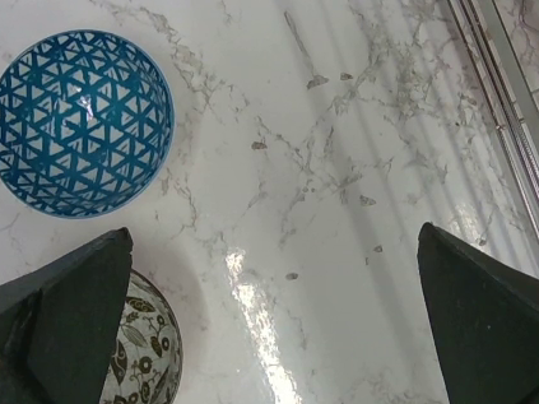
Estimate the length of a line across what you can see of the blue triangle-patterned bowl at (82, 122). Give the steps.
Physical size ≈ 11.6 cm
Edges: (80, 31), (80, 217)
Size in the image = 217 - 31 = 186 px
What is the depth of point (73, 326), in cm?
10.7
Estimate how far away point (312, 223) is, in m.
0.349
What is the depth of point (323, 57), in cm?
36.0
